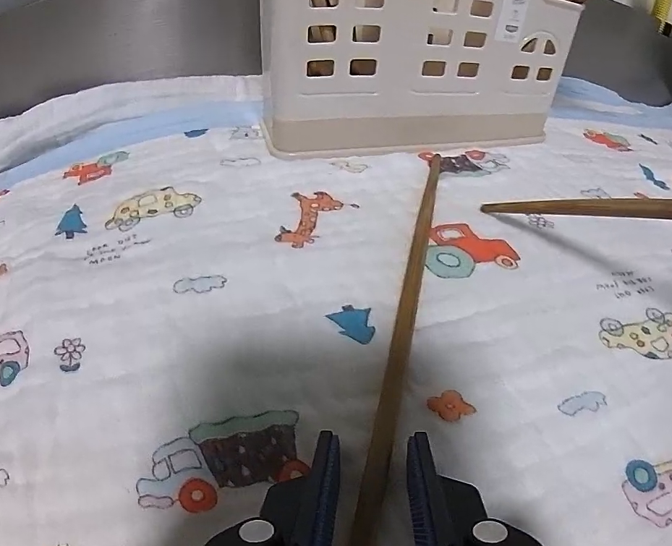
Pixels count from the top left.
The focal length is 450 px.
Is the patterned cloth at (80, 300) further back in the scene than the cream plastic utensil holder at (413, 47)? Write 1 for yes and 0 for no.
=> 0
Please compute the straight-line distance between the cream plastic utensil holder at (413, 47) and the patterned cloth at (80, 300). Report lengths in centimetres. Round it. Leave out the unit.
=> 20
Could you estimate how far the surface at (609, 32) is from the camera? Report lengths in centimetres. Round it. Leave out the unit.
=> 36
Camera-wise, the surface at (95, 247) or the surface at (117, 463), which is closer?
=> surface at (117, 463)
